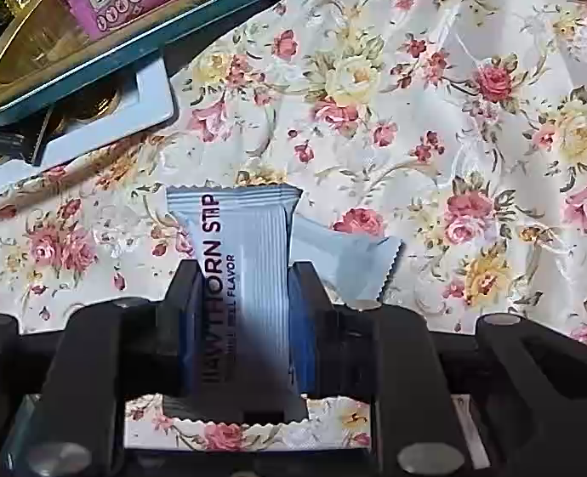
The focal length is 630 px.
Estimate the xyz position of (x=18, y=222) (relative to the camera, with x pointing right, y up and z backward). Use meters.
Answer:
(-0.182, 0.006, -0.395)

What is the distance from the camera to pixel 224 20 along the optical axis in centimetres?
36.8

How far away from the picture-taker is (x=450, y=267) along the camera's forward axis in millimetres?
298

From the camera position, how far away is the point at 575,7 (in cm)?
30.4

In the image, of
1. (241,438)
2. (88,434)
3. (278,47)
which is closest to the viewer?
(88,434)

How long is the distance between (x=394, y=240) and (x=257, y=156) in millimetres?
93

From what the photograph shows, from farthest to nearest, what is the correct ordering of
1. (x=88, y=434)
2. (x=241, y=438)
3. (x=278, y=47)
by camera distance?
1. (x=278, y=47)
2. (x=241, y=438)
3. (x=88, y=434)

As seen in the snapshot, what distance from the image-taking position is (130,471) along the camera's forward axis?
5.9 cm

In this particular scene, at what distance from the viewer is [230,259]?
0.136 metres

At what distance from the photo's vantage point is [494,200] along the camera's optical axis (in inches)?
11.42

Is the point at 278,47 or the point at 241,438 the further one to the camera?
the point at 278,47

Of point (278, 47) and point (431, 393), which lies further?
point (278, 47)

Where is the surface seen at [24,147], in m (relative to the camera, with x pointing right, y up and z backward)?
(-0.171, 0.054, -0.375)

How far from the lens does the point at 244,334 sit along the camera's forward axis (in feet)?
0.434

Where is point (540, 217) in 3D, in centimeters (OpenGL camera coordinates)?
(11.7, 0.7, -28.5)

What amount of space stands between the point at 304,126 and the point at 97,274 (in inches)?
5.81

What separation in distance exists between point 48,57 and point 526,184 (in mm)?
291

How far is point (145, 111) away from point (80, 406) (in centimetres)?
31.8

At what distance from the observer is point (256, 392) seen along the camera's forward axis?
13.0 centimetres

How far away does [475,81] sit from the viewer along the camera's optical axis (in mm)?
312

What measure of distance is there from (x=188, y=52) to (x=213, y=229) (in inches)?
10.45

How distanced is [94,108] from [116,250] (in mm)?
99
